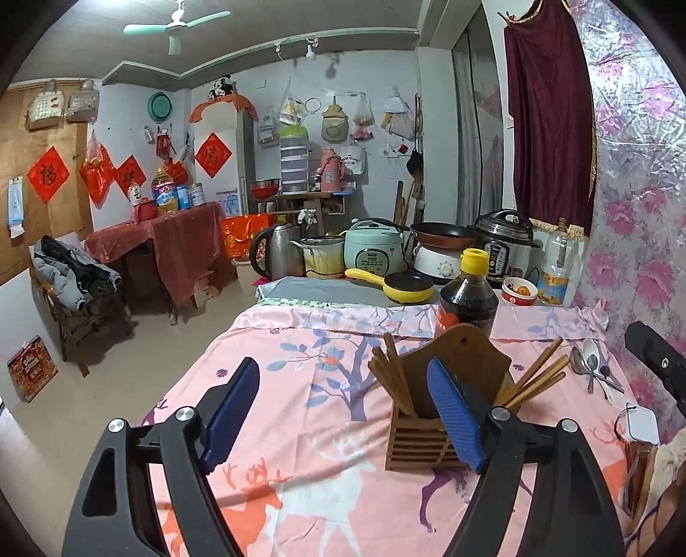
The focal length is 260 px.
is the point at (x=188, y=350) closer than 6.1 ft to the camera Answer: Yep
How much distance separates the camera from the point at (x=338, y=93), in feet? Leave out the unit. Answer: 6.4
How far into the scene is the point at (x=491, y=246), counting from the camera, in feet? Leave out the unit. Answer: 2.7
